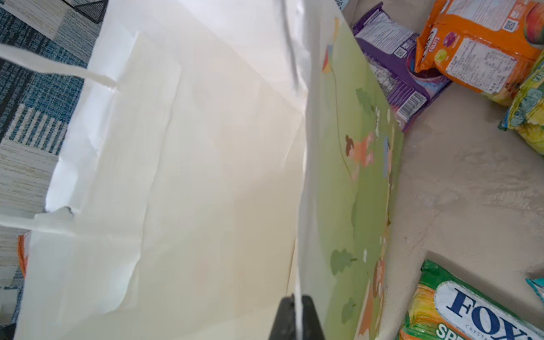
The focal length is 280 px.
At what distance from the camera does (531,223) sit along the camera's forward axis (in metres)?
0.26

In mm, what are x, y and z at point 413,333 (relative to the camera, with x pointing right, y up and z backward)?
(133, -143, -258)

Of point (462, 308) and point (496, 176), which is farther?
point (496, 176)

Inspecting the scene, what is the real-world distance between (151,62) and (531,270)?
0.36 meters

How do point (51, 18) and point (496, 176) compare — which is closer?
point (496, 176)

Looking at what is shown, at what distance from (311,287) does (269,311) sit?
6.21 inches

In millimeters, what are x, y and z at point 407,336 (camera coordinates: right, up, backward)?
(129, -146, -260)

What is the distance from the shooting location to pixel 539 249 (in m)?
0.25

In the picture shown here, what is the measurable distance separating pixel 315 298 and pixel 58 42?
778mm

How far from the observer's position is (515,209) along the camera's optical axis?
0.872 feet

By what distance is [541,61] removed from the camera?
0.26 m

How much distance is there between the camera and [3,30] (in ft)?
1.85

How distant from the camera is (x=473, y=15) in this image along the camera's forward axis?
300 millimetres

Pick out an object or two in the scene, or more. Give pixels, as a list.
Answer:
- paper bag (182, 170)

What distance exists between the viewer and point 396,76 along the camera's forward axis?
0.33 meters

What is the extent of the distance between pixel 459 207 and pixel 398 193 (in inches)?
2.48

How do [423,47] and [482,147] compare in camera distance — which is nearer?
[482,147]

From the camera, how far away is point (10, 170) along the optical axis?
1.954 ft
